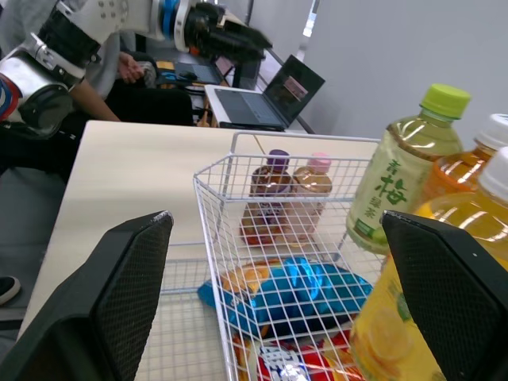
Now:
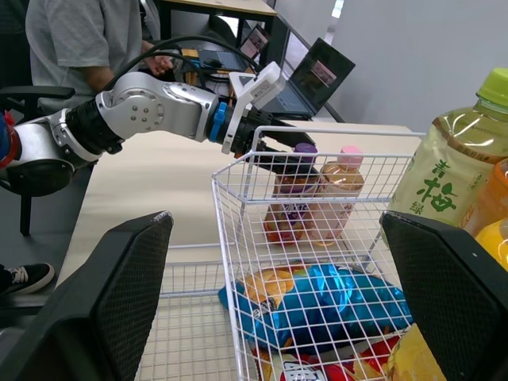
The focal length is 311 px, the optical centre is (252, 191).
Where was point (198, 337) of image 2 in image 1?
[178, 332]
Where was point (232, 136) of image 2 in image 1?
moved
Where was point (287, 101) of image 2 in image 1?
[261, 113]
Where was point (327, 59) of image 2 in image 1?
[299, 75]
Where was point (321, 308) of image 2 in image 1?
[295, 295]
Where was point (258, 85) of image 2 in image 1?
moved
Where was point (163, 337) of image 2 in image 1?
hidden
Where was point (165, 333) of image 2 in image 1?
hidden
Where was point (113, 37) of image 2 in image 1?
hidden
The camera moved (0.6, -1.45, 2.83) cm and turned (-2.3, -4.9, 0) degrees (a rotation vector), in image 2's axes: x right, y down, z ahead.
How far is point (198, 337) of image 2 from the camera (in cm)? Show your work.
In image 1: (178, 332)
Lens distortion: small
With the camera's turn undone = (178, 332) rotated by (2.3, 4.9, 0) degrees = (207, 315)
Disparity in y = 315 − 337 = -22 px
Pixels from centre = 315 − 191 = 124 px
Depth = (focal length × move down − pixels from centre × move ahead) ÷ disparity = (311 × (-1.45) − 124 × 2.83) ÷ (-22) = (-450.95 − 350.92) ÷ (-22) = -801.87 ÷ (-22) = 36.4 cm
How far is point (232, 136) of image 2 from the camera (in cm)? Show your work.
In image 1: it moved, so can't triangulate
Depth by eye ≈ 34.5 cm
